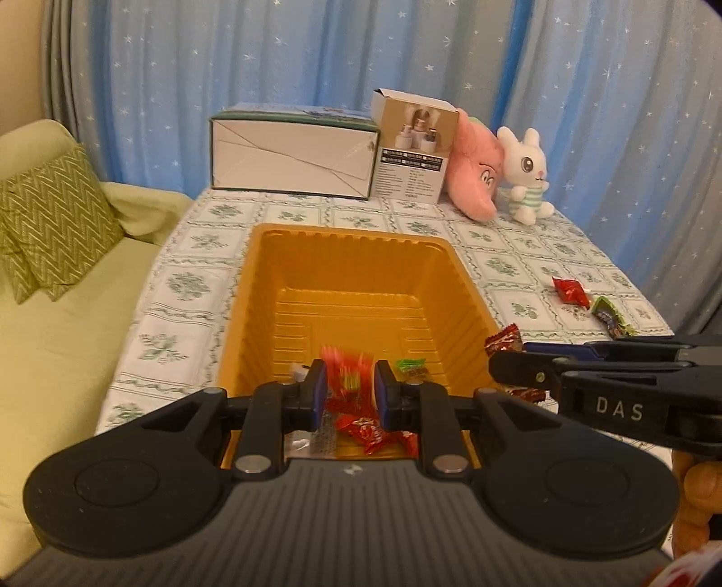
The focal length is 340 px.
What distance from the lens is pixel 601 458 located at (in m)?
0.050

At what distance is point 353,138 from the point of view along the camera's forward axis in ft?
1.628

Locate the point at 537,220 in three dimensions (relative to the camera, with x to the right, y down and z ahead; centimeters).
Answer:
(39.9, -14.1, 63.9)

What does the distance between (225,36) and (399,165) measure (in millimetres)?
640

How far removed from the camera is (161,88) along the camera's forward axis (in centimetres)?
79.6

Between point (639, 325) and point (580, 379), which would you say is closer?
point (580, 379)

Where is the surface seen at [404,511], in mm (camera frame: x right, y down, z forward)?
(9, 39, 48)

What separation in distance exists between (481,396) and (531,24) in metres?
0.853

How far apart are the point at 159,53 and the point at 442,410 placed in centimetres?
115.9

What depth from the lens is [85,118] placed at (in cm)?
80.7

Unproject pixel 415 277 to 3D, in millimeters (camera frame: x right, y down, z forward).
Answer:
(71, -9, 371)

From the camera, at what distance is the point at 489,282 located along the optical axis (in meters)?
0.422

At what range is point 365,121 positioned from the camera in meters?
0.528

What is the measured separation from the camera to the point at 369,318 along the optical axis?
0.345 metres

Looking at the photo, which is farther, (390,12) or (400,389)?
(390,12)

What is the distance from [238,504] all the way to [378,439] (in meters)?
0.190

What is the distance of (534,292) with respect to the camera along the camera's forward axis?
42.3 cm

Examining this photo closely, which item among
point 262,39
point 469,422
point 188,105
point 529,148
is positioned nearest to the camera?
point 469,422

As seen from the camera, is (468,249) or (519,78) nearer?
(468,249)

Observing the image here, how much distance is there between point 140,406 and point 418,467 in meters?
0.249

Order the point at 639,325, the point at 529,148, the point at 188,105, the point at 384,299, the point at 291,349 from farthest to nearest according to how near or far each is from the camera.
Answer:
the point at 188,105 > the point at 529,148 > the point at 639,325 > the point at 384,299 > the point at 291,349

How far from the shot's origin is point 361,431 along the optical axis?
0.735ft

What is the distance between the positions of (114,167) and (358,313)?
1178mm
